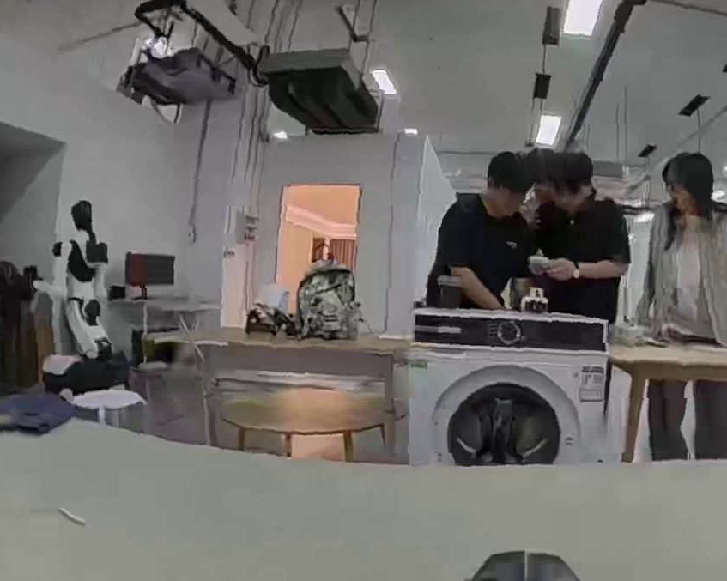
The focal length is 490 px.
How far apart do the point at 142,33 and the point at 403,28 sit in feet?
13.105

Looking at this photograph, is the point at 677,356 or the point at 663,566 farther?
the point at 677,356

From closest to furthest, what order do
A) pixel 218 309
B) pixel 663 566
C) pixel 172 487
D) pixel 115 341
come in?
1. pixel 663 566
2. pixel 172 487
3. pixel 115 341
4. pixel 218 309

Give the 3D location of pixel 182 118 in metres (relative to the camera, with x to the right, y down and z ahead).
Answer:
(-2.659, -2.375, 6.528)

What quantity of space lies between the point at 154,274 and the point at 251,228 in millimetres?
1687

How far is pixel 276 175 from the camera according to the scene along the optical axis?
275.42 inches

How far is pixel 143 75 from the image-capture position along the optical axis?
214.71 inches

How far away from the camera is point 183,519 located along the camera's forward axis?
0.650 m

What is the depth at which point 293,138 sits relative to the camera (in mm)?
6971

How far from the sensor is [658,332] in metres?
1.792

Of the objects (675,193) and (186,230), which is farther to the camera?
(186,230)

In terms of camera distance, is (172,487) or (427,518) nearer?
(427,518)

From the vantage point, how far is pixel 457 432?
4.696 feet

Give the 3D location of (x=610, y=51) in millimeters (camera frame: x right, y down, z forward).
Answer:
(2409, -2651, 4354)

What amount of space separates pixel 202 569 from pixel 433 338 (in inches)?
39.60

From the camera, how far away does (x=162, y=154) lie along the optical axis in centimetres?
612.6

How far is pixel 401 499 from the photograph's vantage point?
74.0cm

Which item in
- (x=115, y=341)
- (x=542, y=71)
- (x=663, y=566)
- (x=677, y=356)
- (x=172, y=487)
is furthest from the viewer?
(x=542, y=71)

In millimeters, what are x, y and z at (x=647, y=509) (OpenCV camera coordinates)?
(424, 342, 609)

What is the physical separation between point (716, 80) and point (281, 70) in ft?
23.766

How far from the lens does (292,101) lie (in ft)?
19.111

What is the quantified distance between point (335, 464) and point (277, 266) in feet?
20.235

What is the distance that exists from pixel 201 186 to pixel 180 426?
388.4 centimetres
